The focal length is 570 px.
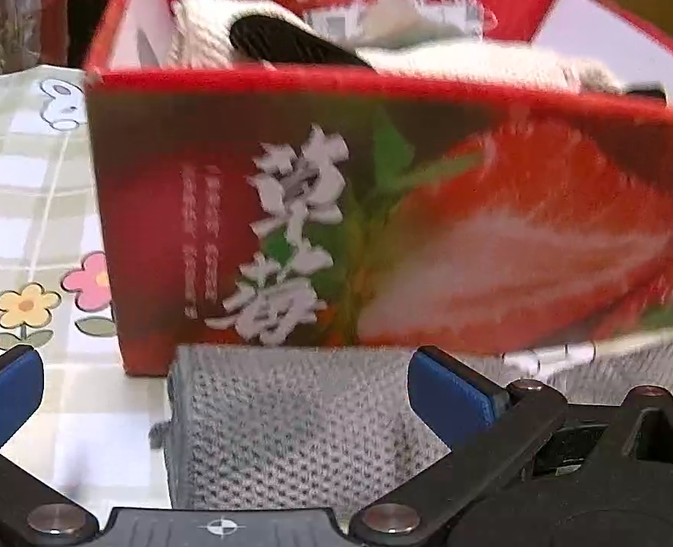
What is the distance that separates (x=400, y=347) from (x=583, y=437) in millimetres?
139

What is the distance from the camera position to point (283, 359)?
197mm

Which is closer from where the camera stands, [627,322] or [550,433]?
[550,433]

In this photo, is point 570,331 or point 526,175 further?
point 570,331

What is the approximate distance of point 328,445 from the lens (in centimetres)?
17.5

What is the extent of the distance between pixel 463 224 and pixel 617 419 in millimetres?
110

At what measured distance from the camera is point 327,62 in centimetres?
18.9

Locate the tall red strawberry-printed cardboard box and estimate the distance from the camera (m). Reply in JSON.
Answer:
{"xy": [424, 205], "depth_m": 0.182}

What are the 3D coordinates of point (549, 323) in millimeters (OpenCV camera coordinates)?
(98, 24, 246)

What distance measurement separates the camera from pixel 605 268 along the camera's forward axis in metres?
0.227

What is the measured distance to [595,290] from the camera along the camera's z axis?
237 millimetres

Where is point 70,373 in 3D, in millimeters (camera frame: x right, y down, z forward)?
(-107, 43, 212)

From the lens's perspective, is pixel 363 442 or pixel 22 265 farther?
pixel 22 265

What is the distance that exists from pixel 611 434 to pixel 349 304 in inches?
5.17

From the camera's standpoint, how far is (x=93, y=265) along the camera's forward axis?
258mm

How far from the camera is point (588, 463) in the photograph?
0.248ft

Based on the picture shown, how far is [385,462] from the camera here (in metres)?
0.179
